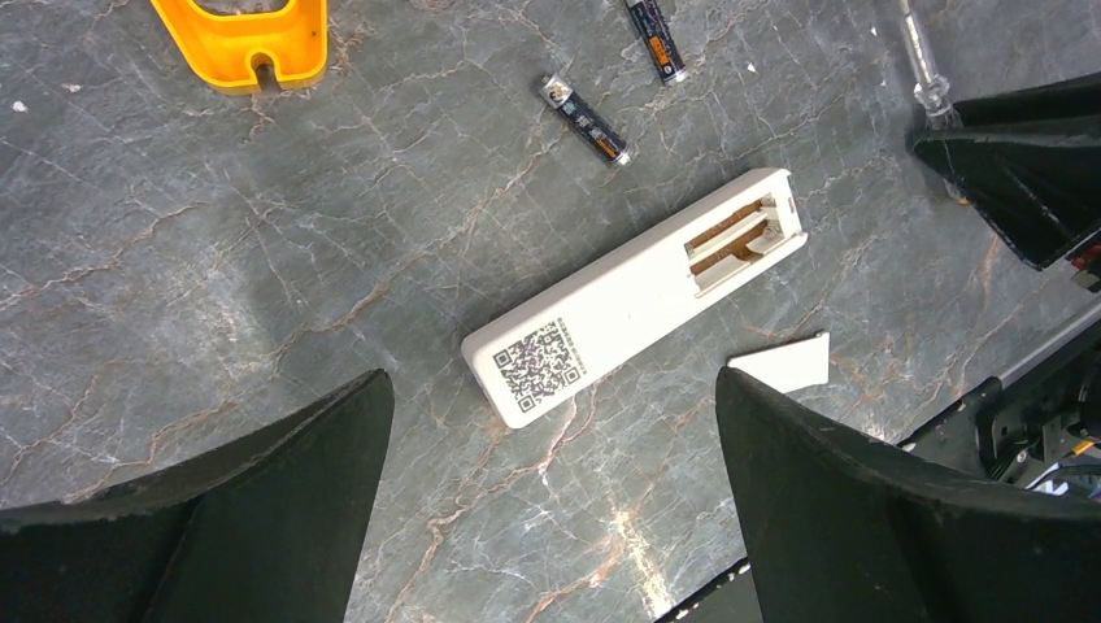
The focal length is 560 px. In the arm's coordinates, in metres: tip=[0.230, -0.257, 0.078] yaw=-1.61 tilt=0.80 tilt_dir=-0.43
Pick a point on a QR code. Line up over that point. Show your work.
QR code: at (536, 362)
Going straight down, the gripper lands at: (502, 347)
Offset right in the image ≈ 0.013 m
Offset up in the image ≈ -0.006 m
Image right, in the arm's axes = (cos(yaw), sin(yaw)) = (cos(-1.61), sin(-1.61)) = (-0.039, -0.999)
Image up, in the arm's axes = (-sin(yaw), cos(yaw)) = (0.999, -0.039)
Move = offset right × image right + offset up × image up = 0.013 × (-0.039, -0.999) + (-0.006) × (0.999, -0.039) = (-0.007, -0.013) m
Goal = tip + move = (0.230, -0.257) + (-0.007, -0.013) = (0.223, -0.270) m
Distance to move = √((-0.007)² + (-0.013)²) = 0.015 m
Lined up before the move (within 0.02 m)? 0.015 < 0.02, so yes
